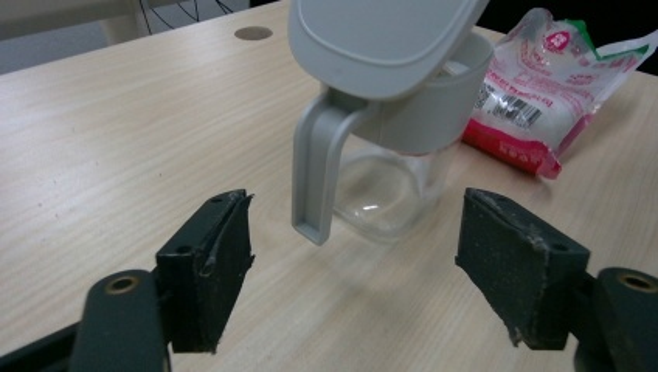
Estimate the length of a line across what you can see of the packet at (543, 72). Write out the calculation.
Physical span ≈ 9.5 cm
Edge pixels: (501, 40), (595, 112)
Apparent span = √((595 - 501)² + (112 - 40)²) = 118 px
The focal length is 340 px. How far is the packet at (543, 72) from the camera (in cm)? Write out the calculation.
Distance from the camera = focal length · physical span / apparent span = 340 · 9.5 / 118 = 27.4 cm
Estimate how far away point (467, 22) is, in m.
0.104
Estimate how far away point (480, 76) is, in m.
0.149
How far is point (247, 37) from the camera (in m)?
0.430
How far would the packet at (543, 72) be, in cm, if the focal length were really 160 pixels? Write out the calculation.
Distance from the camera = focal length · physical span / apparent span = 160 · 9.5 / 118 = 12.9 cm
